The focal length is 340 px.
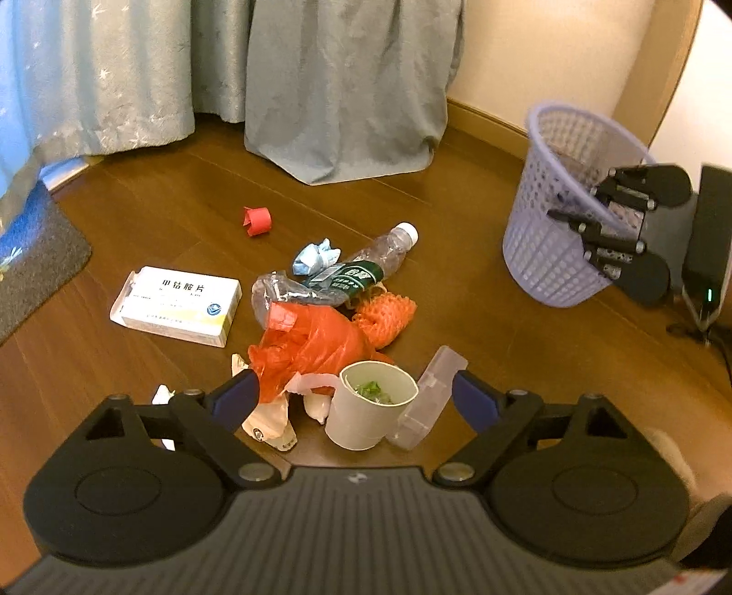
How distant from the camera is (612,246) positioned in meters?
0.221

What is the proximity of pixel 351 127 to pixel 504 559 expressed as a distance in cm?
56.2

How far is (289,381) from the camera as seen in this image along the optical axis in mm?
229

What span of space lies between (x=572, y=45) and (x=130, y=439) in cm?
94.3

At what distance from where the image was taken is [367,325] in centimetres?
32.5

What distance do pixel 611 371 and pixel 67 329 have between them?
70.4 centimetres

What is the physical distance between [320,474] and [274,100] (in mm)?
565

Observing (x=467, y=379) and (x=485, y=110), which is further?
(x=485, y=110)

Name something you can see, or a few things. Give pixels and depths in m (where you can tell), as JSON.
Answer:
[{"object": "dark mat", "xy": [32, 256]}, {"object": "crushed clear bottle", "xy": [348, 274]}, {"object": "white medicine box", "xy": [178, 304], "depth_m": 0.320}, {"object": "orange foam net", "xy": [384, 313]}, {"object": "white paper cup", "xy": [369, 406], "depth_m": 0.207}, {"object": "blue crumpled wrapper", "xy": [315, 254], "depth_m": 0.376}]

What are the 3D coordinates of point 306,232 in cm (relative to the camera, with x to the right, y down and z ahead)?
(-6.8, -8.3, 45.0)

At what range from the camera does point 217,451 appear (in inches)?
2.57

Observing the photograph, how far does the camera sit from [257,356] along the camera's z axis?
21.4cm

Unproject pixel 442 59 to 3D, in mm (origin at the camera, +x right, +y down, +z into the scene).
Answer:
(139, -381, 448)

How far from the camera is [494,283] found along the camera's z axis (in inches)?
17.17

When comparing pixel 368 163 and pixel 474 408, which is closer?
pixel 474 408

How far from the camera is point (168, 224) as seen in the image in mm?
428

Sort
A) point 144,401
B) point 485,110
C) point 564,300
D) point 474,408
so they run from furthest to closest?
point 485,110, point 564,300, point 144,401, point 474,408

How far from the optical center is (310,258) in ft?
1.217
